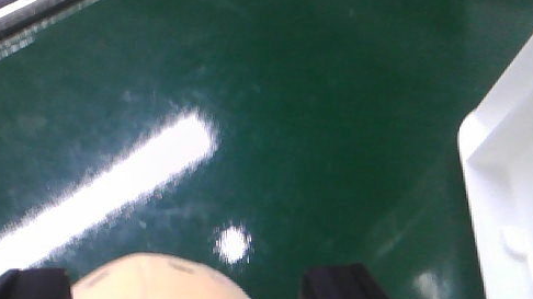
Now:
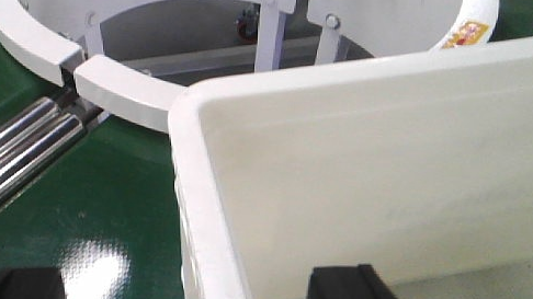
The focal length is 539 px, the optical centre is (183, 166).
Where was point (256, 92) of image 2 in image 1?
out of view
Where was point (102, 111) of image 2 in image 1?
out of view
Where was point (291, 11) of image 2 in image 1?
out of view
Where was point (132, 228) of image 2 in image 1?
[376, 2]
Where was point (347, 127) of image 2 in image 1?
out of view
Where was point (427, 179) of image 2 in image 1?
out of view
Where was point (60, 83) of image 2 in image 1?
out of view
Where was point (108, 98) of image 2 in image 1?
out of view
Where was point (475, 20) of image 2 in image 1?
out of view
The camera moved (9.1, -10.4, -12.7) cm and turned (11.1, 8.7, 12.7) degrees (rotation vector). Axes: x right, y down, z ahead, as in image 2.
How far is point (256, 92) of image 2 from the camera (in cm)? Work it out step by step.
In image 1: out of view, so can't triangulate
Estimated depth ≈ 25.0 cm
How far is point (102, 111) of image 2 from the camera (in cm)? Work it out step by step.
In image 1: out of view, so can't triangulate
Estimated depth ≈ 58.0 cm
